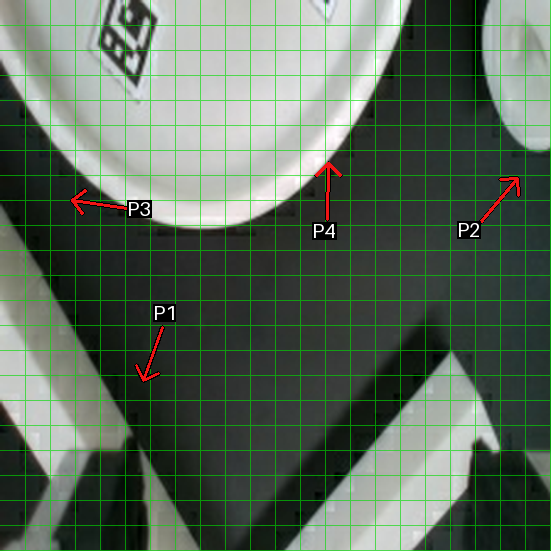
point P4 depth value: 18 cm
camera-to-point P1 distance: 20 cm
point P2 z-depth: 19 cm
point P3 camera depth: 18 cm
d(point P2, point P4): 9 cm
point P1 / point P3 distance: 6 cm
